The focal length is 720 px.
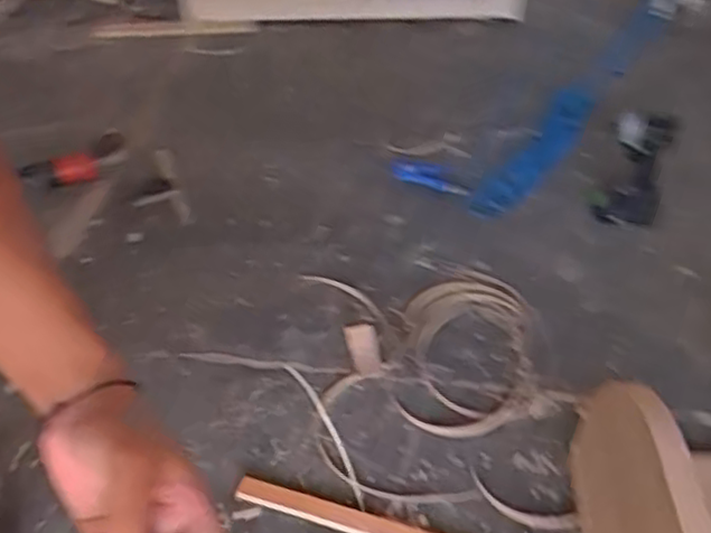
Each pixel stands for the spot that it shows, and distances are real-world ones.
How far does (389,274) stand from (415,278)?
0.058 m

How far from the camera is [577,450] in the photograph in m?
1.081

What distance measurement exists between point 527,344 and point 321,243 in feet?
1.555

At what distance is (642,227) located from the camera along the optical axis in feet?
5.109

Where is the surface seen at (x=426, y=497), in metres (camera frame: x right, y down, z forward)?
(0.105, 0.344, 1.076)

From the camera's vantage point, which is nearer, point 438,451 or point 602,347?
point 438,451

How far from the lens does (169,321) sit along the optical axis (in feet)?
4.463

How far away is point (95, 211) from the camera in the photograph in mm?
1529

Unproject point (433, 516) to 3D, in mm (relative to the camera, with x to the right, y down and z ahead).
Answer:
(114, 364, 1051)

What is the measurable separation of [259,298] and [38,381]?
98.0 cm

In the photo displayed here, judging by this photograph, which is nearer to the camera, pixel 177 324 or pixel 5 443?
pixel 5 443

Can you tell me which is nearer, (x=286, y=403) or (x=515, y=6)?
(x=286, y=403)

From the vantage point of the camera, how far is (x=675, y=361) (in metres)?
1.299

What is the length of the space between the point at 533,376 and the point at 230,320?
1.834 feet

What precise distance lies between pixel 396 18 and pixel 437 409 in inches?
56.46

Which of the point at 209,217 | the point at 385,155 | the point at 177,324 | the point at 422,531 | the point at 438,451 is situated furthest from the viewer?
the point at 385,155

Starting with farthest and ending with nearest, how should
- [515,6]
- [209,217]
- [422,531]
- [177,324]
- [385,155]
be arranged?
[515,6] > [385,155] > [209,217] > [177,324] > [422,531]

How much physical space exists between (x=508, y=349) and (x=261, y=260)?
535mm

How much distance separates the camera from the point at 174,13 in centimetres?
227.7

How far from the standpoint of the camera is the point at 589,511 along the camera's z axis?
102.3cm

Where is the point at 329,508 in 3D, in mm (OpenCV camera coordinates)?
(-38, 357, 1062)

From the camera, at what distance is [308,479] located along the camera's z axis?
43.69 inches

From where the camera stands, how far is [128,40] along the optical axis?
7.737 feet
